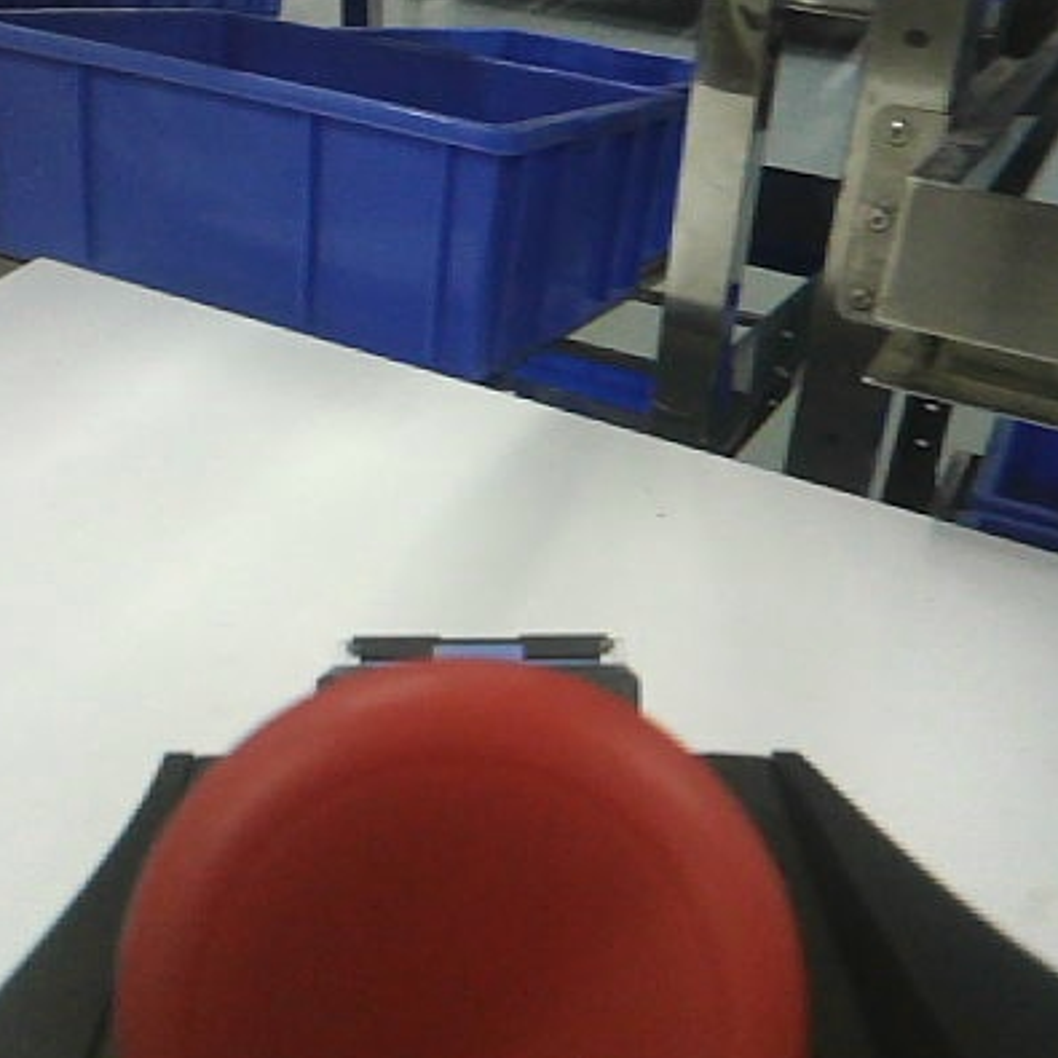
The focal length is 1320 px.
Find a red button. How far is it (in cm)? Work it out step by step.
Location: (459, 936)
Endpoints: (129, 922), (791, 922)
Apparent span = 791 - 129 = 662 px
True span ≈ 3.8 cm
Distance from the camera = focal length * true span / apparent span = 1320 * 3.8 / 662 = 7.6 cm
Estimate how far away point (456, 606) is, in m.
0.618
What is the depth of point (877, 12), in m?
0.676
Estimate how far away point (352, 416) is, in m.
0.748
